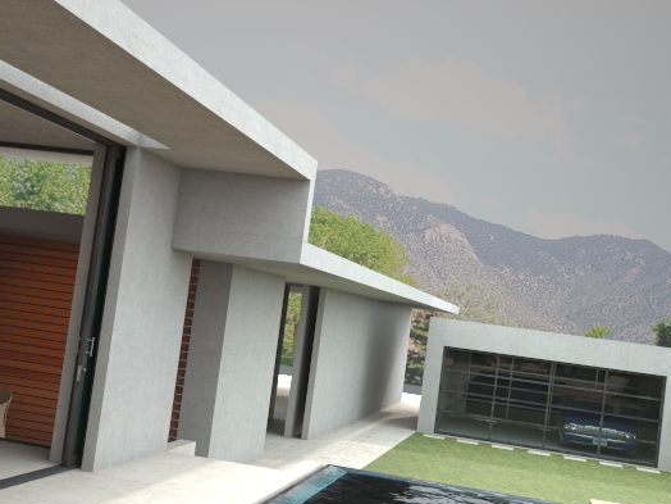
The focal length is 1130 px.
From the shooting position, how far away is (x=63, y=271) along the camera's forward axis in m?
16.1

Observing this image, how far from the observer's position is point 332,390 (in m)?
24.2

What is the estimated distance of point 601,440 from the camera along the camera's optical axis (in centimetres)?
2709

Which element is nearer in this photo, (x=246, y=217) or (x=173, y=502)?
(x=173, y=502)

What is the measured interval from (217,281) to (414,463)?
7.20 m

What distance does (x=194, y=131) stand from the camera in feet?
32.1

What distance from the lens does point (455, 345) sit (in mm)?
27684

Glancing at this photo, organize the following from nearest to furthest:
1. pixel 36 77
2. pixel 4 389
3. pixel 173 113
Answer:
pixel 36 77 < pixel 173 113 < pixel 4 389

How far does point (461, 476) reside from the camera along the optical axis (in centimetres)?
2000

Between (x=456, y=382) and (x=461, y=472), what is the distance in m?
7.27

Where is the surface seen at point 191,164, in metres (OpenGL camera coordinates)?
(-1.59, 0.96, -12.35)

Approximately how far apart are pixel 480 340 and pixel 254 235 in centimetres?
1588

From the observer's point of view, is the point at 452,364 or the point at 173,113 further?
the point at 452,364

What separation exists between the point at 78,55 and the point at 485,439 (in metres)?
21.8

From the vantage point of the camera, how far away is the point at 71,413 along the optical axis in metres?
11.0

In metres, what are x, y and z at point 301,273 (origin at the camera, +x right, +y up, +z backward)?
(-0.49, -0.30, -15.97)

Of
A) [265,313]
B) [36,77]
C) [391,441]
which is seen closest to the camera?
[36,77]

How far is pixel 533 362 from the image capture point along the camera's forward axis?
1082 inches

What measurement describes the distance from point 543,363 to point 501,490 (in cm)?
895

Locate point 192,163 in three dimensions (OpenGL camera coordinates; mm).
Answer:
(-1557, 963, -12223)

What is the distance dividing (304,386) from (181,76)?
15.7 m

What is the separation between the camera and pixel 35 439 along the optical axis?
1602 centimetres

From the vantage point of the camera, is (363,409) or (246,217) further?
(363,409)
